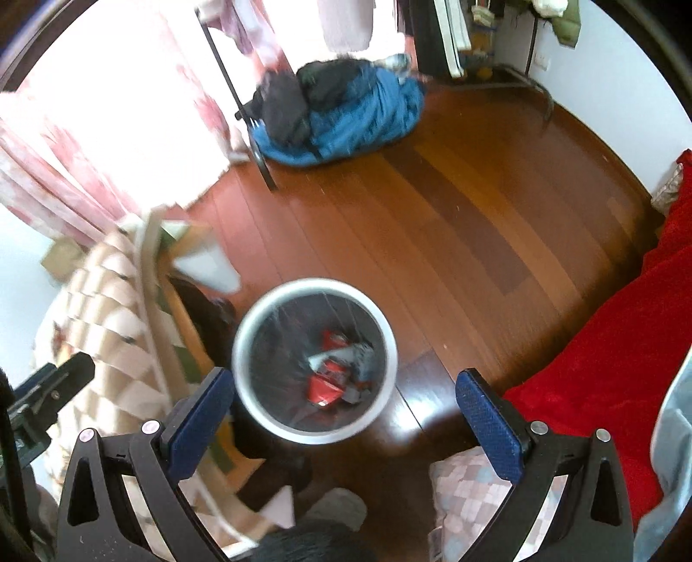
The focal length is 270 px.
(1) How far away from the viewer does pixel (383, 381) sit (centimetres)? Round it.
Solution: 35 centimetres
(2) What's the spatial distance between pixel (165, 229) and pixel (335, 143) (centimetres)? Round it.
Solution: 55 centimetres
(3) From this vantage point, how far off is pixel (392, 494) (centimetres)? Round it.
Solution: 50 centimetres
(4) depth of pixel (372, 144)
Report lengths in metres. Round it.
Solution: 0.79 metres
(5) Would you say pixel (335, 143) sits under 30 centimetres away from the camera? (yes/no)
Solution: No
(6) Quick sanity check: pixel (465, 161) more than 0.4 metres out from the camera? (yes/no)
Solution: Yes
